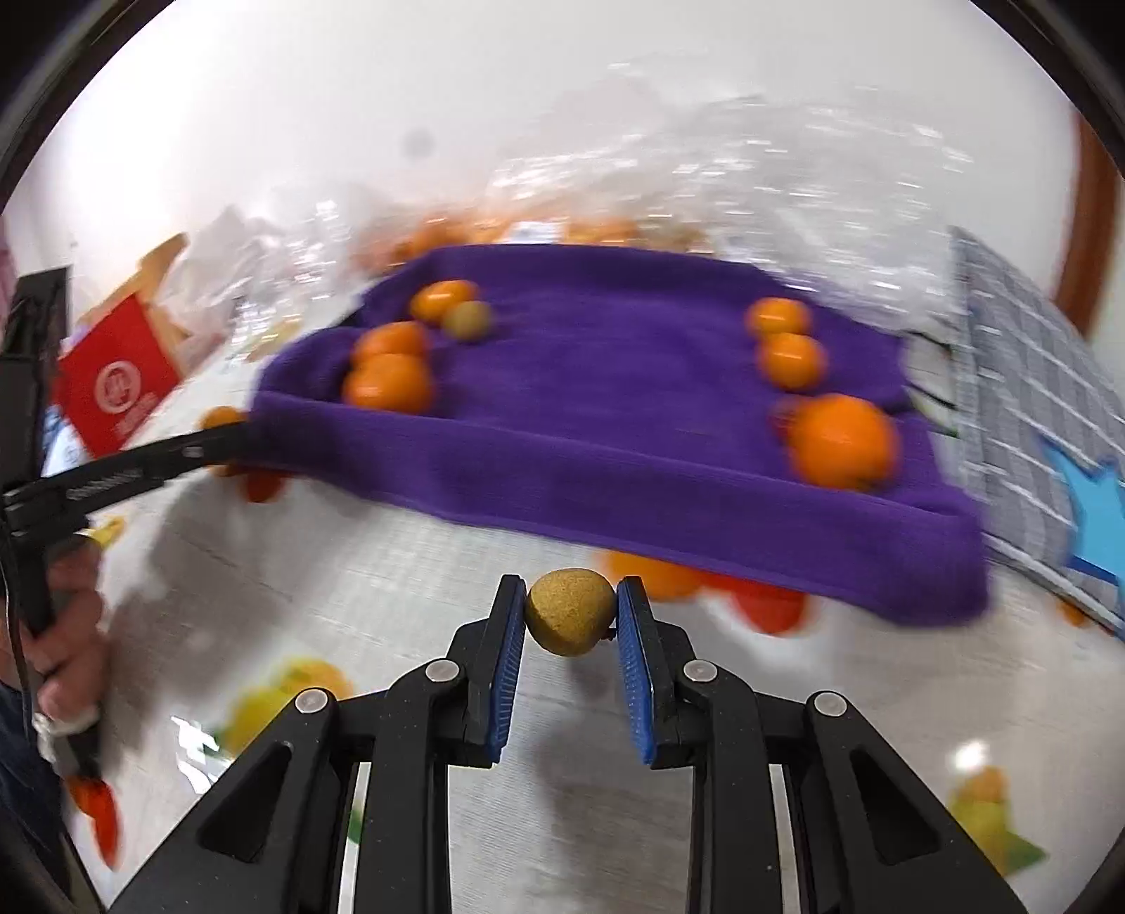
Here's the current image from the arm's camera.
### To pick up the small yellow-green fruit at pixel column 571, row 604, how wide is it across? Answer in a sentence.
My estimate is 2.5cm.

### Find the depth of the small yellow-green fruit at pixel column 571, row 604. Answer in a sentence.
That's 10.8cm.

